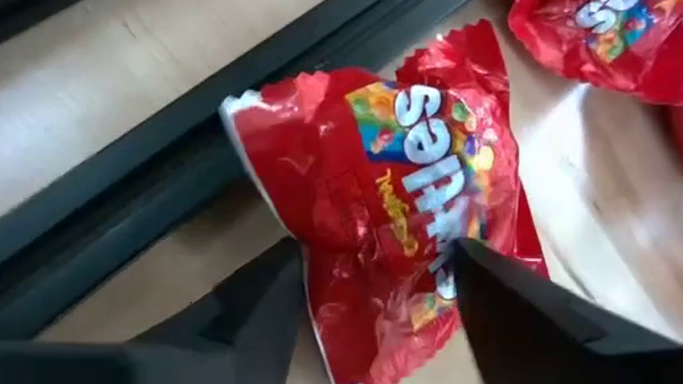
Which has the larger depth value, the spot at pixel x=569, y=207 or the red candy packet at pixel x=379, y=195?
The spot at pixel x=569, y=207, by depth.
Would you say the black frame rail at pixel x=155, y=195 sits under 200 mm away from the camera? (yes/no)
yes
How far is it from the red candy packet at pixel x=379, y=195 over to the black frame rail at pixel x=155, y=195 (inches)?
Straight line: 1.8 in.
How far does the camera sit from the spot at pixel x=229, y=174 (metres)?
The camera is 0.090 m from the spot at pixel x=229, y=174.
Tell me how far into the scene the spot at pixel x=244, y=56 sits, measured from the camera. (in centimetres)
Estimated at 9.0 cm.
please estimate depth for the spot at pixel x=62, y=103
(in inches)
Looks like 3.4 in.
